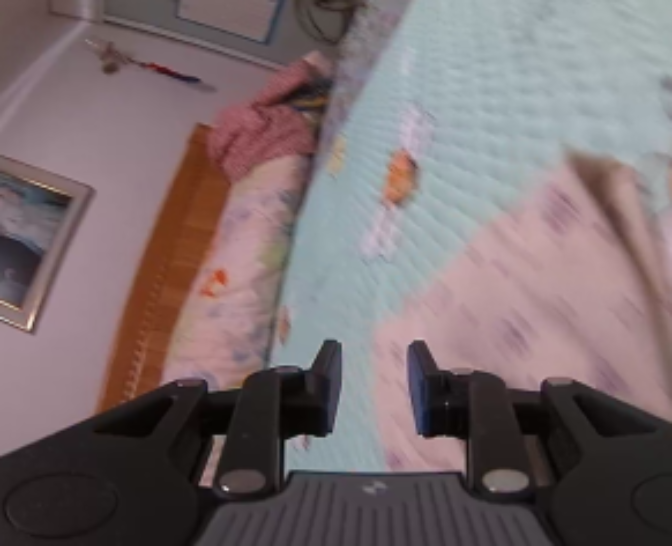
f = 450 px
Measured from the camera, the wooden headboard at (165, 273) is 1.6m away.
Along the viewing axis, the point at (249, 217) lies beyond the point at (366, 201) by 0.7m.
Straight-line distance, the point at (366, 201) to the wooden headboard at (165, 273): 1.3m.
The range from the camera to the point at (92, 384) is 1.5m.
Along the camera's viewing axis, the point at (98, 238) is 1.8m out.
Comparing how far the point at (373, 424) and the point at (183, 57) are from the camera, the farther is the point at (183, 57).
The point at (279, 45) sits 2.4m from the camera.
